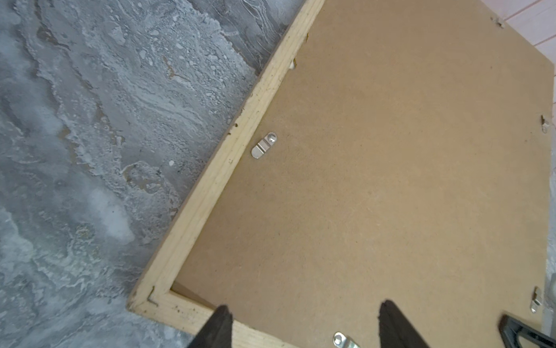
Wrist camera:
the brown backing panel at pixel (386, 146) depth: 22.8 centimeters.
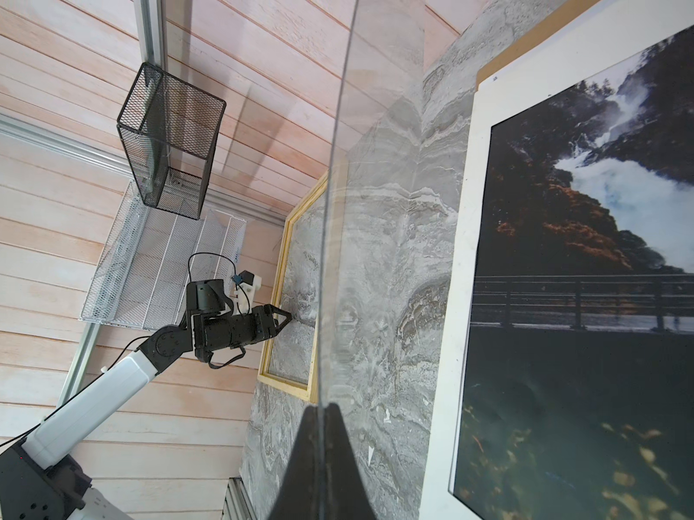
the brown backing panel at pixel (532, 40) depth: 28.4 centimeters.
